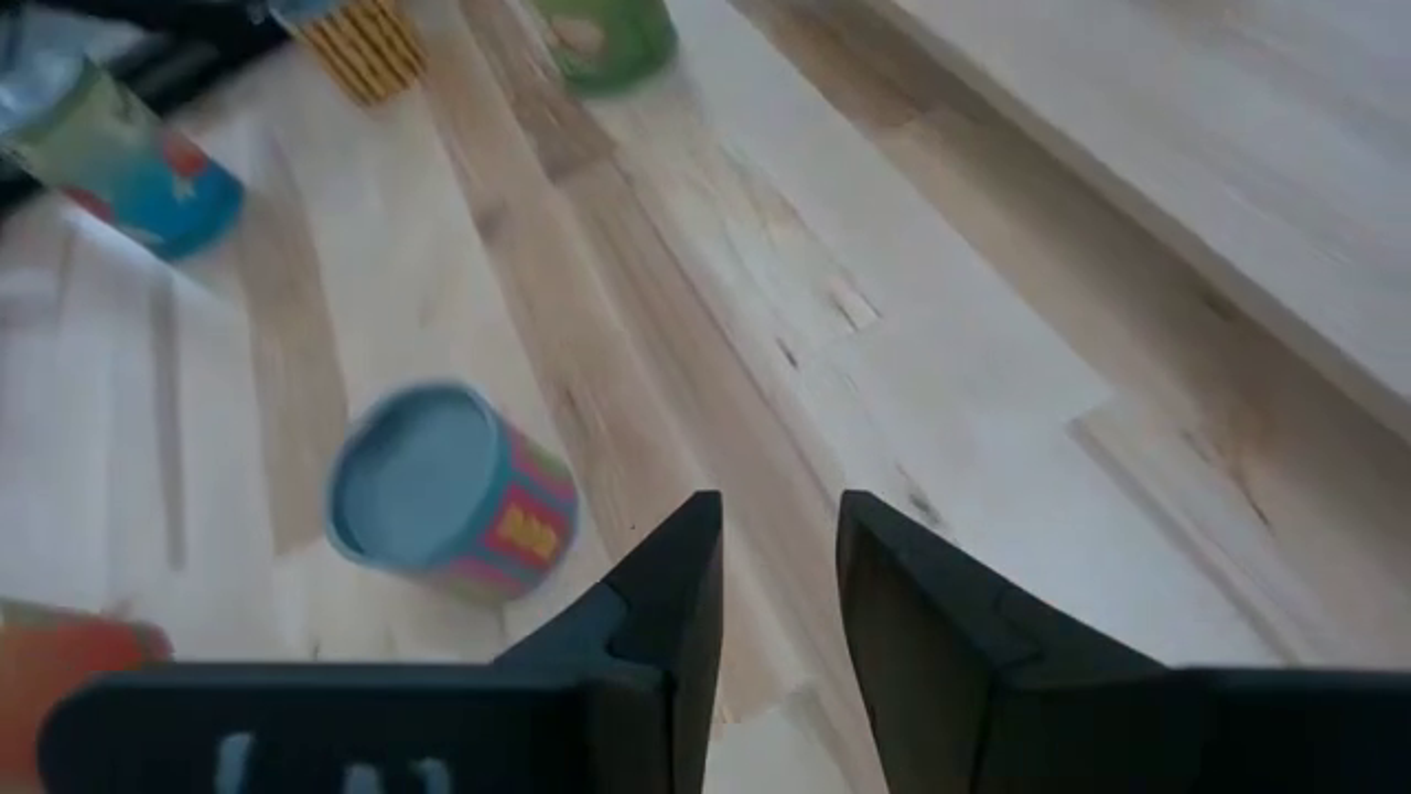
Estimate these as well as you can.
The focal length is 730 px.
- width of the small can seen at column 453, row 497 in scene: 8 cm
